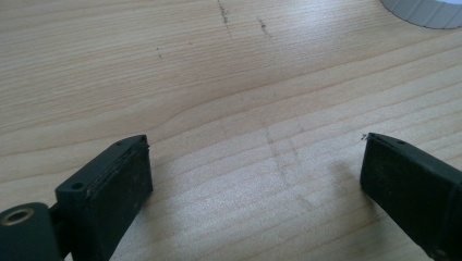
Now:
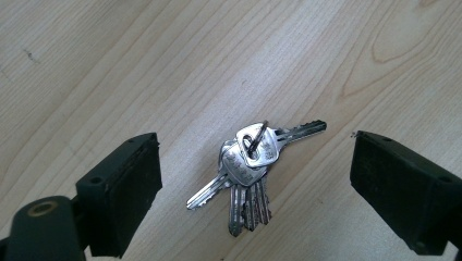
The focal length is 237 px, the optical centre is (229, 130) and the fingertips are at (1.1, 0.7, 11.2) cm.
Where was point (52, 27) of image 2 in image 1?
[299, 16]
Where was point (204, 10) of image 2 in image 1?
out of view
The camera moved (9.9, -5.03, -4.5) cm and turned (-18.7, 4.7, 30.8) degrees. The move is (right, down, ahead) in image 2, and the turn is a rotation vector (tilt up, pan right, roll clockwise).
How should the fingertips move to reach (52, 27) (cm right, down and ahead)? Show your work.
Same point in image 1: (299, 16)
Lens distortion: small
Without the rotation = (299, 16) rotated by (18.7, -4.7, -30.8) degrees = (186, -119)
Disparity in y = -119 - 27 = -146 px
Pixels from centre = -119 - 130 = -249 px
Depth = (focal length × move down - pixels from centre × move ahead) / disparity = (237 × (-5.03) - (-249) × (-4.5)) / (-146) = (-1192.11 - 1120.5) / (-146) = -2312.61 / (-146) = 15.8 cm
Right of the camera ≈ -12.0 cm
Down from the camera ≈ -6.9 cm
Offset = (right, down, depth) - fingertips = (-12.0, -6.9, 15.8) - (1.1, 0.7, 11.2) = (-13.1, -7.6, 4.6) cm
Is that point where the fingertips would close? no
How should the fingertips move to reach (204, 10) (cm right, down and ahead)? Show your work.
Same point in image 1: out of view, so can't triangulate
Depth by eye ≈ 14.9 cm
Right of the camera = (x - centre x) × depth / focal length = (204 - 229) × 14.9 / 237 = -1.6 cm
Down from the camera = (y - centre y) × depth / focal length = (10 - 130) × 14.9 / 237 = -7.5 cm
Offset = (right, down, depth) - fingertips = (-1.6, -7.5, 14.9) - (1.1, 0.7, 11.2) = (-2.7, -8.2, 3.7) cm
Is that point where the fingertips would close? no
